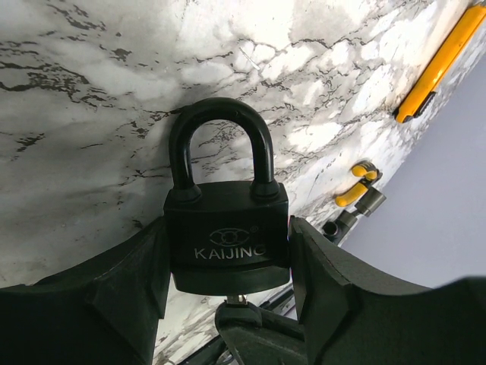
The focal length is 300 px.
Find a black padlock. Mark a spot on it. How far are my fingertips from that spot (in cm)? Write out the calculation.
Where the fingertips would meet: pixel (232, 224), depth ≈ 14.9 cm
Black padlock: pixel (226, 226), depth ≈ 12.1 cm
Forward = object depth − fingertip depth = 12.1 − 14.9 = -2.8 cm
Right of the fingertips ≈ -0.1 cm
Down from the fingertips ≈ -0.3 cm
Total distance = √(forward² + right² + down²) = √((-2.8)² + (-0.1)² + (-0.3)²) = 2.8 cm
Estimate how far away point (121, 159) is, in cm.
10.9
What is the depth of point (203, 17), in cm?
9.7
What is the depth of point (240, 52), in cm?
11.8
